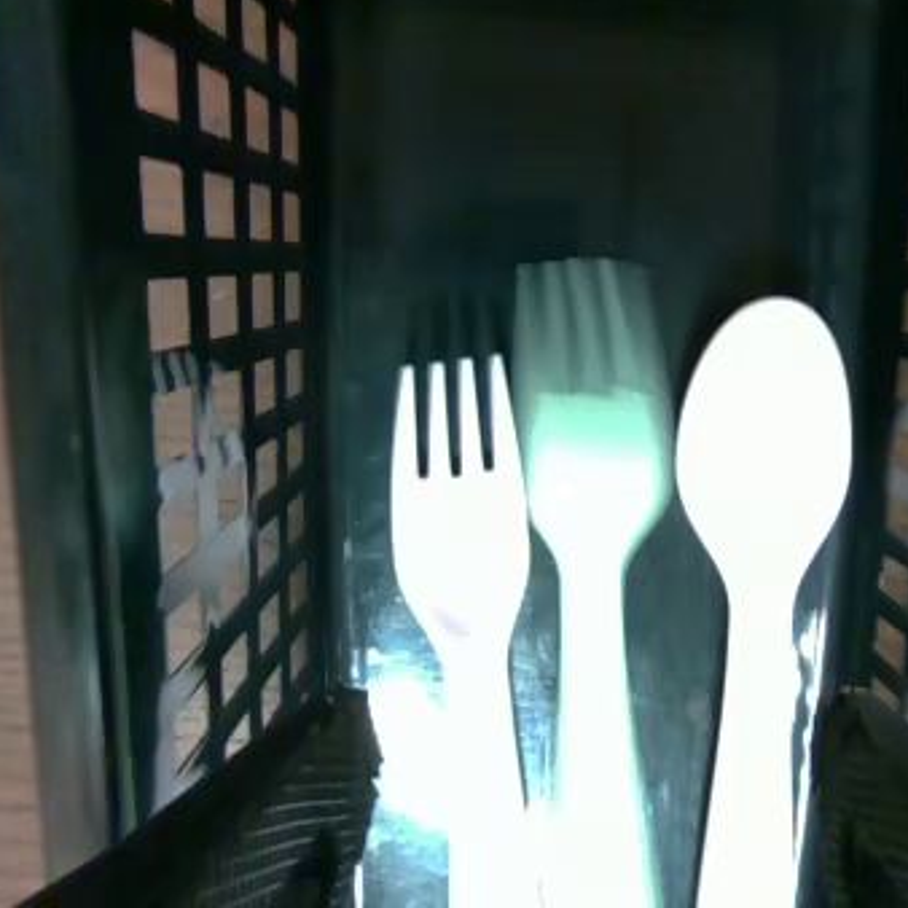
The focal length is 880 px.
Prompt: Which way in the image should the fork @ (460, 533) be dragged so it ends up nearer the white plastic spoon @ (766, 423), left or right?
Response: right

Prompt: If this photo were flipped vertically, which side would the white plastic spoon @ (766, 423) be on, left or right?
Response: right

